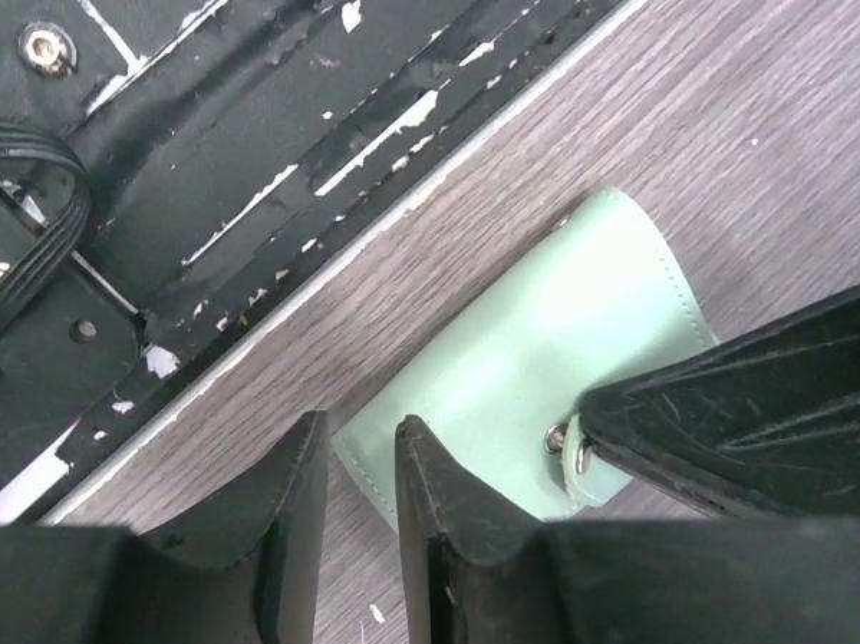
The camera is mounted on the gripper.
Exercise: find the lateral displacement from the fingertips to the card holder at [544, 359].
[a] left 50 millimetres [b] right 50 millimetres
b

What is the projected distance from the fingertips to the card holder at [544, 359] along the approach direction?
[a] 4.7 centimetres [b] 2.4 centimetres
b

